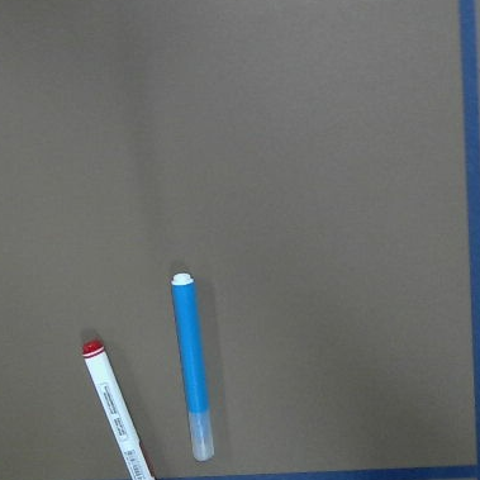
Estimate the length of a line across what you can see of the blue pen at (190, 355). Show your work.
True size ≈ 13.5 cm
Opposite edges: (181, 273), (203, 459)
Size in the image = sqrt((203 - 181)^2 + (459 - 273)^2) = 187 px
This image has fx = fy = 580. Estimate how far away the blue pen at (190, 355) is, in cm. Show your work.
Depth = focal length * true size / size in the image = 580 * 13.5 / 187 = 41.9 cm
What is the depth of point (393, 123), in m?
0.366
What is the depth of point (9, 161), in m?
0.404
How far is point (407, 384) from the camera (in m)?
0.389
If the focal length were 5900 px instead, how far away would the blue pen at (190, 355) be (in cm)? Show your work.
Depth = focal length * true size / size in the image = 5900 * 13.5 / 187 = 425.9 cm
